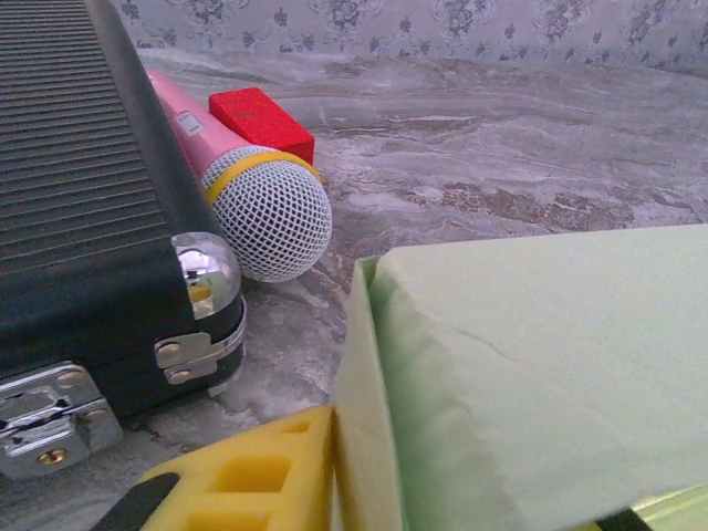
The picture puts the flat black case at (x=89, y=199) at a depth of 0.11 meters.
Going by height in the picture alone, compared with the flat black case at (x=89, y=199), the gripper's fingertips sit lower.
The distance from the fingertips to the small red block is 0.17 meters.
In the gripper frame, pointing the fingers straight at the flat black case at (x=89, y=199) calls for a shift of 0.07 meters left and 0.04 meters up.
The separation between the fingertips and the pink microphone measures 0.09 meters.
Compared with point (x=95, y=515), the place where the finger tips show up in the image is higher.
